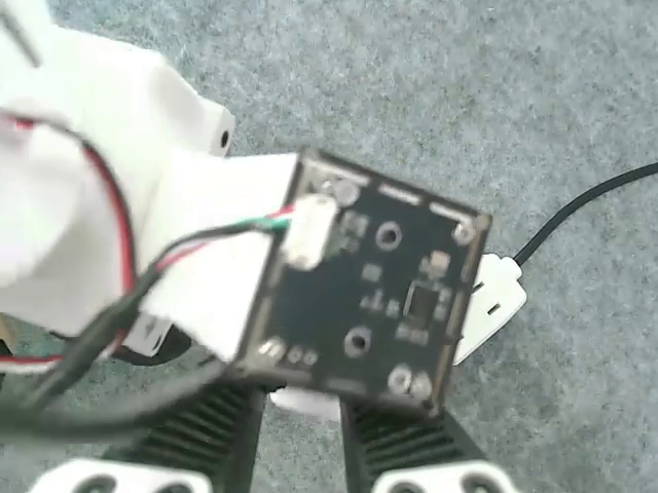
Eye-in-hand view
Judging by depth only, is pixel [217, 425] nearer to the viewer than pixel [443, 154]? Write 1 for yes and 0 for no.
1
Judge whether pixel [444, 256] lies more than 0.22 m away from the camera. Write 1 for yes and 0 for no.
0
Please report the distance between the lens and the circuit board at pixel [370, 289].
0.090 m
Compute the depth of pixel [208, 46] in camera coordinates.
0.225 m
Tell me the distance from the camera to pixel [365, 125].
0.231 m
